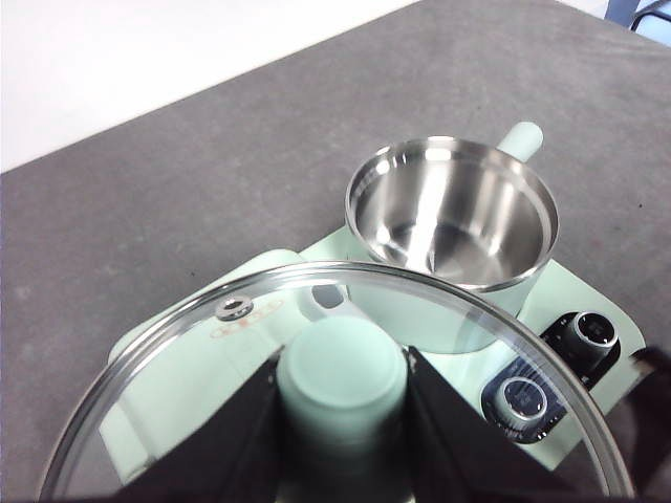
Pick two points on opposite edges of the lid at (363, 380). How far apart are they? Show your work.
True size ≈ 14.9 cm
Edges: (97, 379), (579, 382)
Size in pixels = sqrt((579 - 97)^2 + (382 - 379)^2) = 482 px
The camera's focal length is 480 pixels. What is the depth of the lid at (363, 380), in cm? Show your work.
Depth = focal length * true size / size in pixels = 480 * 14.9 / 482 = 14.8 cm
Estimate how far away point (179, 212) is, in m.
0.543
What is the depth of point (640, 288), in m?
0.479
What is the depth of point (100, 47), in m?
0.571
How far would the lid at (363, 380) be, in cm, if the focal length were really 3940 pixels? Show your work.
Depth = focal length * true size / size in pixels = 3940 * 14.9 / 482 = 121.8 cm
